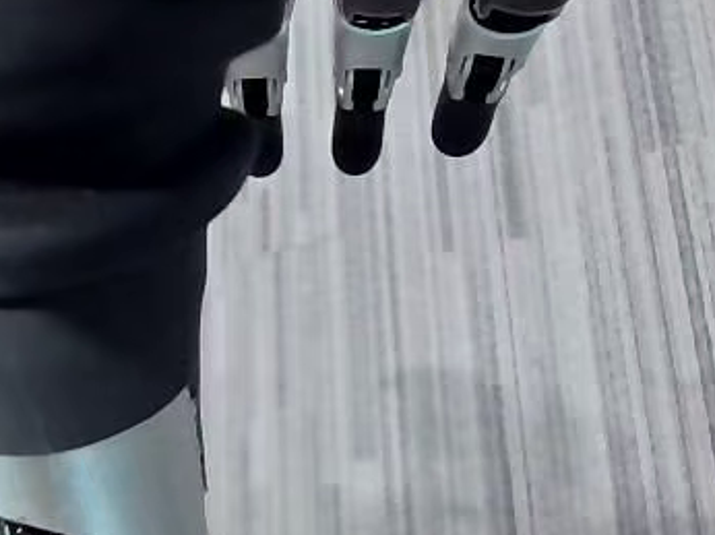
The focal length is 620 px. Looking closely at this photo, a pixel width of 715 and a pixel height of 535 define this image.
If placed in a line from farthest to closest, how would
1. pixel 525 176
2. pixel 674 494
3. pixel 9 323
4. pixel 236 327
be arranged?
1. pixel 236 327
2. pixel 525 176
3. pixel 674 494
4. pixel 9 323

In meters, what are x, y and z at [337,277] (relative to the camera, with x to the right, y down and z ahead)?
(-0.025, 0.013, 0.804)

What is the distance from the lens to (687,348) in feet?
1.984

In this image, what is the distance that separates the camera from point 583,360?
640 mm

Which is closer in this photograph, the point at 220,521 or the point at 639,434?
the point at 639,434

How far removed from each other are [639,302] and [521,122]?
0.236m

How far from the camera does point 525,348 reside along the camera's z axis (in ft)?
2.191

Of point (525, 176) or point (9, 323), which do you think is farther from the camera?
point (525, 176)

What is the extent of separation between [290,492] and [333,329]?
21.1 centimetres

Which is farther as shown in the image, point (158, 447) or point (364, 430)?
point (364, 430)

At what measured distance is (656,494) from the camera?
0.586 meters

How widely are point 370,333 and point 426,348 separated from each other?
0.244 ft

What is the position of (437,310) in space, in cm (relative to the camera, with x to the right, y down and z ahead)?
(8.8, 4.9, 72.6)

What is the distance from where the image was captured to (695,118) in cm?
66.3

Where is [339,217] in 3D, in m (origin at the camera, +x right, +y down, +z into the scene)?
(-0.024, -0.065, 0.825)

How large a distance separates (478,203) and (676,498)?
0.346 metres

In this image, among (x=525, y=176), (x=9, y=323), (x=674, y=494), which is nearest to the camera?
(x=9, y=323)

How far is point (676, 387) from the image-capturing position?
600 millimetres

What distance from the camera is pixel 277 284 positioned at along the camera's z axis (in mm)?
849

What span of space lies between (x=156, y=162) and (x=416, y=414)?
68.1 centimetres

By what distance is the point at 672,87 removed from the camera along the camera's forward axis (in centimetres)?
67.9

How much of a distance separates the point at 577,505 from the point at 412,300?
269 millimetres

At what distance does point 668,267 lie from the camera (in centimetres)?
63.2
